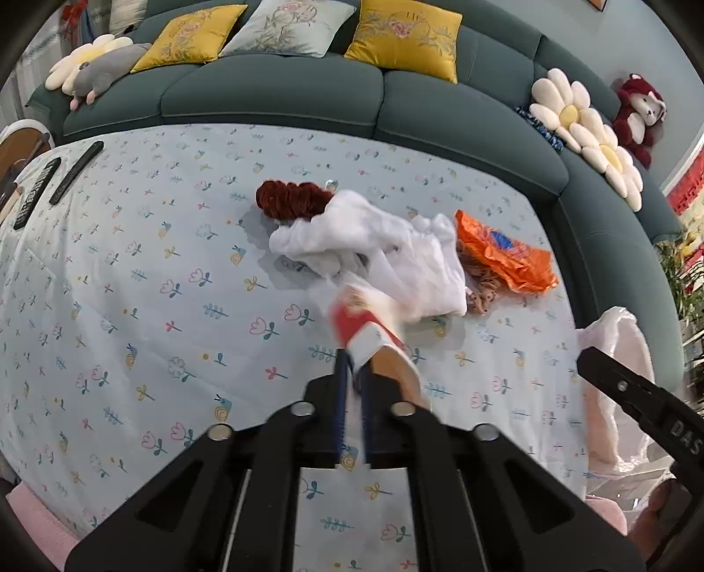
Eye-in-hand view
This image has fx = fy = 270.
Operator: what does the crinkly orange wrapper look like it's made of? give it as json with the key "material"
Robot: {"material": "plastic"}
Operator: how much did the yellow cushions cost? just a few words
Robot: can't tell from a photo
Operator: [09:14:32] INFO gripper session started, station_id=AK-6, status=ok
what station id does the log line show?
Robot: the station id is AK-6.
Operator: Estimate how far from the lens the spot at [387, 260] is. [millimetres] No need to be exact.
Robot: Close to 204 millimeters.
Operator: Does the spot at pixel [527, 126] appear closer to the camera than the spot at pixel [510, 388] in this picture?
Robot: No.
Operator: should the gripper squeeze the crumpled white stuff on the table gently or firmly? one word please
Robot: gently
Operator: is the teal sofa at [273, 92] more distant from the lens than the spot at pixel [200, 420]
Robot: Yes.
